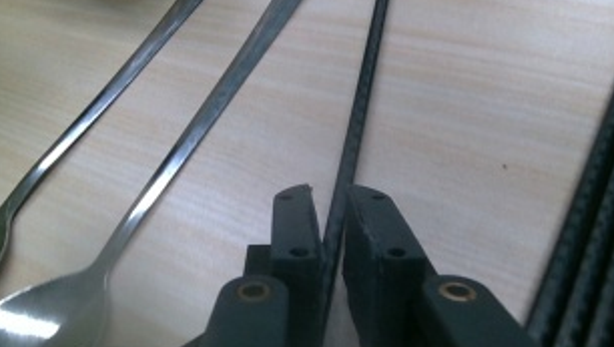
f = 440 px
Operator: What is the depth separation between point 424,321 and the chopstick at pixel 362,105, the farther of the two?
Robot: That's about 7.5 centimetres.
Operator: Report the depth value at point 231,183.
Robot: Looks like 13.2 centimetres.
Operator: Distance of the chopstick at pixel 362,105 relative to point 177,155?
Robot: 6.1 centimetres
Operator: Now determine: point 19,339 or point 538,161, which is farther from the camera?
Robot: That would be point 538,161.
